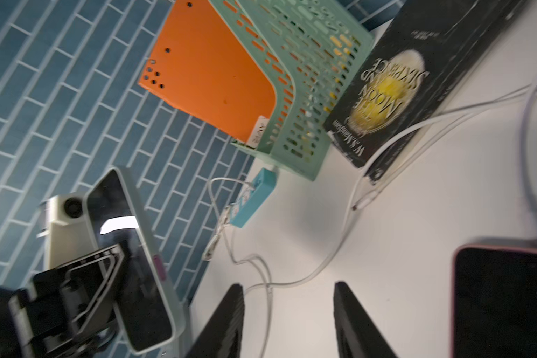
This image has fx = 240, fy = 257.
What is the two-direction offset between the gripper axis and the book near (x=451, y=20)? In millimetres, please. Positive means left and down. -173, -97
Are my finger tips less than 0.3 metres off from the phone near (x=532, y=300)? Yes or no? Yes.
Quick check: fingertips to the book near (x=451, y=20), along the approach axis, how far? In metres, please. 0.219
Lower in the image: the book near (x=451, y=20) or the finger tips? The finger tips.
